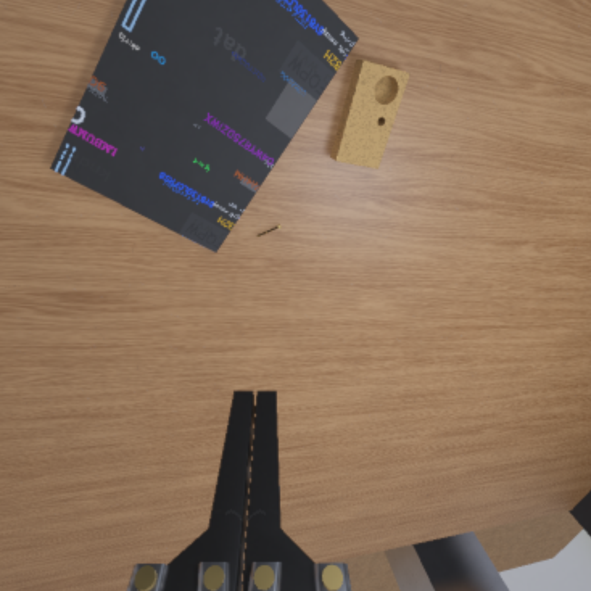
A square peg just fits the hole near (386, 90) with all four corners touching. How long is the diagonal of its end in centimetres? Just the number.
2.4
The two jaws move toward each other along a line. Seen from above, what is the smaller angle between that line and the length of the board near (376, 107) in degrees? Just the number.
77
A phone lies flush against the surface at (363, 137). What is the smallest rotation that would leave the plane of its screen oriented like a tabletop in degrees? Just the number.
0
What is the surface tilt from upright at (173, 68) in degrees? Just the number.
90
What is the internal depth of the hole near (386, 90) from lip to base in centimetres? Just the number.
1.3
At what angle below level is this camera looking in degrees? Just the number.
53
